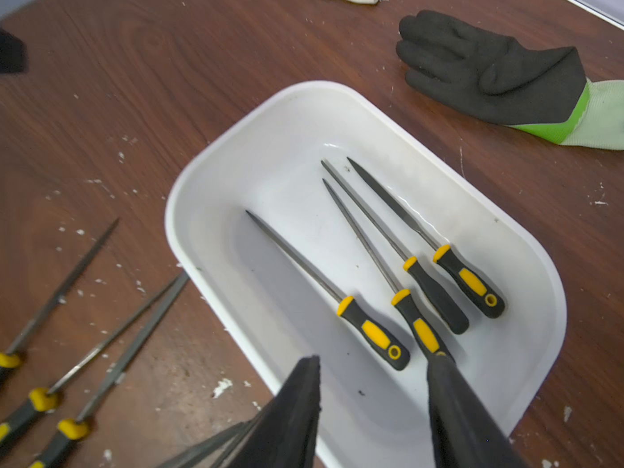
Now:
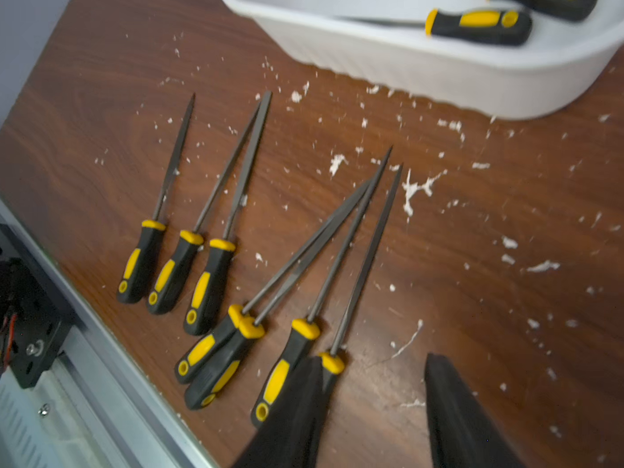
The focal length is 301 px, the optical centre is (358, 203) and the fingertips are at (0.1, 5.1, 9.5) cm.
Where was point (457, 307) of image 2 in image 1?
out of view
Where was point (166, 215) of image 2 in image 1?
[27, 347]
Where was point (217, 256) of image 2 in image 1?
[59, 445]
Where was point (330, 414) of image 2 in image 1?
out of view
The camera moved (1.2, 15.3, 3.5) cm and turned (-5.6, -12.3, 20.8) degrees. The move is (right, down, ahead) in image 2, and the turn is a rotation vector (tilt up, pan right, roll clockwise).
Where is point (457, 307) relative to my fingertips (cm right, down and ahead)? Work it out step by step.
Same point in image 1: out of view, so can't triangulate
Depth ~ 16.4 cm
Right of the camera ~ 5.4 cm
Down from the camera ~ 5.3 cm
From the fingertips = (right, down, depth) - fingertips = (5.4, 5.3, 16.4) - (0.1, 5.1, 9.5) = (5.3, 0.2, 6.9) cm
Between the fingers? no
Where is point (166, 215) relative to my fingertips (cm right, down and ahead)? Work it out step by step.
Same point in image 1: (27, 347)
Lens distortion: small
With the camera's turn undone = (27, 347) rotated by (5.6, 12.3, -20.8) degrees = (204, 369)
Parallax in y = 369 - 215 = 154 px
Pixels from centre = 369 - 203 = 166 px
Depth = (focal length * move down - pixels from centre * move ahead) / parallax = (301 * 15.3 - 166 * 3.5) / 154 = (4605.3 - 581) / 154 = 4024.3 / 154 = 26.1 cm
Right of the camera ~ -16.7 cm
Down from the camera ~ 0.9 cm
From the fingertips = (right, down, depth) - fingertips = (-16.7, 0.9, 26.1) - (0.1, 5.1, 9.5) = (-16.8, -4.2, 16.6) cm
Between the fingers? no
